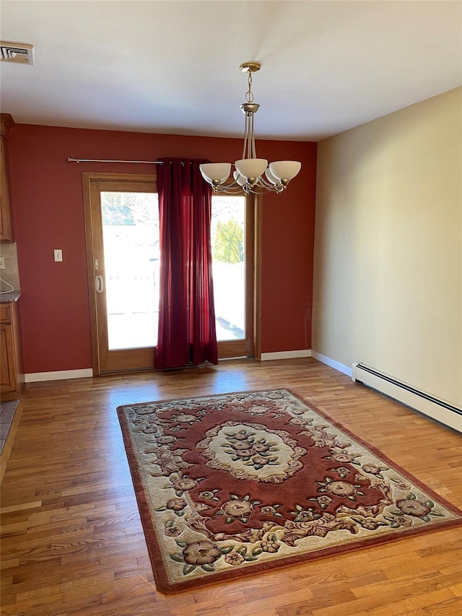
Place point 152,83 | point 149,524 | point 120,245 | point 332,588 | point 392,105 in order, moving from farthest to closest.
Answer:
point 120,245 > point 392,105 > point 152,83 > point 149,524 > point 332,588

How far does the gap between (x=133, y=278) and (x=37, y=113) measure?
6.05 ft

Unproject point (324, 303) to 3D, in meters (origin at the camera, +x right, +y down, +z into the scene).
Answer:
(1.14, -0.05, 5.45)

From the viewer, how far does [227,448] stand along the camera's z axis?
129 inches

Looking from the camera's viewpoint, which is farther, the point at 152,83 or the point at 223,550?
the point at 152,83

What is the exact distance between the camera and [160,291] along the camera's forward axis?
16.3ft

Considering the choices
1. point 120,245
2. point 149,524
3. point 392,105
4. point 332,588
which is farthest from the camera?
point 120,245

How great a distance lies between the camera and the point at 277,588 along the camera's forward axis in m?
2.00

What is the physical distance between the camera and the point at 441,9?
2.16 metres

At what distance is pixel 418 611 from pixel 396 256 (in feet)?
9.57

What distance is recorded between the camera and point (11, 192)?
4.43 m

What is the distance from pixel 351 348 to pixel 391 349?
708 millimetres

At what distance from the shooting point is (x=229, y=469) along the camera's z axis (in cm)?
297

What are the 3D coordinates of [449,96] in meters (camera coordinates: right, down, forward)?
(1.66, -1.61, 3.42)

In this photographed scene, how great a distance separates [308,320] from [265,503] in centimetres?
336

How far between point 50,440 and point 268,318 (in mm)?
2947

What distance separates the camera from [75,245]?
186 inches

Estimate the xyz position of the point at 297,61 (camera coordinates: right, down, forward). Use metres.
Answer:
(0.41, -1.53, 2.79)

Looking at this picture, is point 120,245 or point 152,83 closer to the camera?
point 152,83

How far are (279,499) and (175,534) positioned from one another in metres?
0.64

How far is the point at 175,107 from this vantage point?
382 cm

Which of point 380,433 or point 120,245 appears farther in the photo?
point 120,245

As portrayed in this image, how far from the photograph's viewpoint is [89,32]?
236 cm
